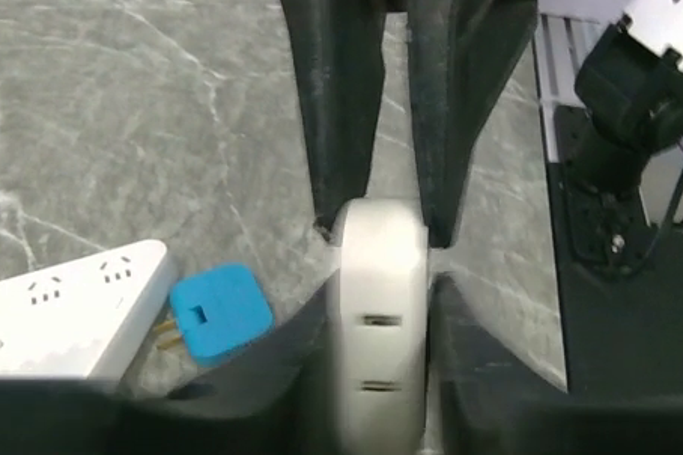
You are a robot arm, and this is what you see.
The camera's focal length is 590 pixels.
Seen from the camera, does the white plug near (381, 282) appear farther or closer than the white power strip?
closer
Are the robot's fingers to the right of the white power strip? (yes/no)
yes
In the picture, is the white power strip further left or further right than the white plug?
left
